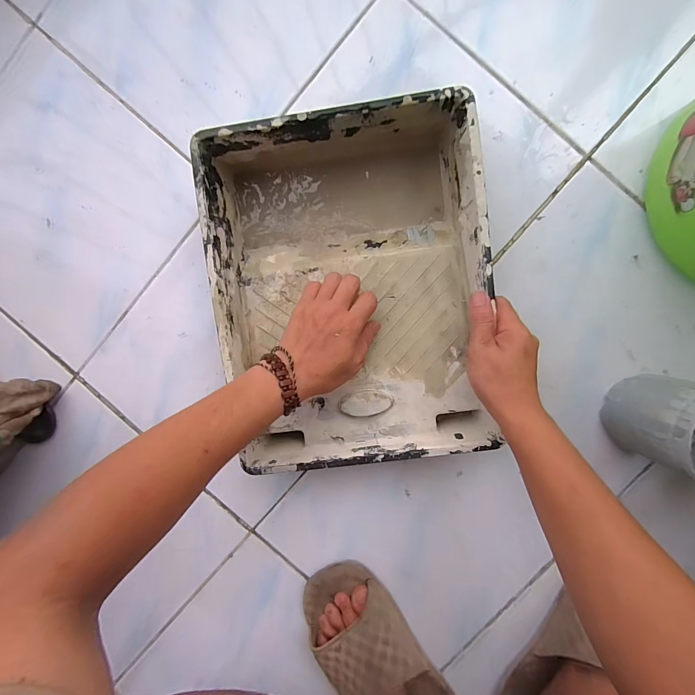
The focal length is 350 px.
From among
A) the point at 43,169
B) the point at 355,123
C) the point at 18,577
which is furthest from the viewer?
the point at 43,169

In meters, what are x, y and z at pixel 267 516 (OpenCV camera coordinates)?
(-0.102, 0.215, 0.451)

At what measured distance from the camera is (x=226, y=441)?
274 mm

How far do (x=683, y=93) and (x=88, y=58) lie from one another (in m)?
0.699

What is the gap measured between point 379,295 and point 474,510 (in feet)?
0.944

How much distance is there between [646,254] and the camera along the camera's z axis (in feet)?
1.324

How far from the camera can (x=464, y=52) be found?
0.403m

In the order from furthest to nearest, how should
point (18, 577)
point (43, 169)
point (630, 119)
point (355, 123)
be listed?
point (43, 169) → point (630, 119) → point (355, 123) → point (18, 577)

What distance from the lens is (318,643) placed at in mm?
440

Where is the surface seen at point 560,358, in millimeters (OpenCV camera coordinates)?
(254, 13, 421)

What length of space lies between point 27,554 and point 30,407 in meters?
0.307

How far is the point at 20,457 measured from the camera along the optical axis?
0.476 m

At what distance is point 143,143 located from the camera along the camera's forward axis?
1.422 ft

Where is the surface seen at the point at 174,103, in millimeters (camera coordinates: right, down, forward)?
(-210, -296, 429)

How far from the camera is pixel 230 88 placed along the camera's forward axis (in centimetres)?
42.8

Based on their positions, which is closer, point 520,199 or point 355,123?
point 355,123

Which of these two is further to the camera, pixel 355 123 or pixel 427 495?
pixel 427 495

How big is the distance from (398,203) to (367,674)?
21.68 inches

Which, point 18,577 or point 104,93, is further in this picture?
point 104,93

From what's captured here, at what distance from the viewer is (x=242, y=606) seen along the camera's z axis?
0.475 metres

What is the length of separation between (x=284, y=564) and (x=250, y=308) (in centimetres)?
33.0

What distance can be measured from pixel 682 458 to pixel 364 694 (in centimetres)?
41.8

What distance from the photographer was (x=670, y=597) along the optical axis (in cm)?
22.4
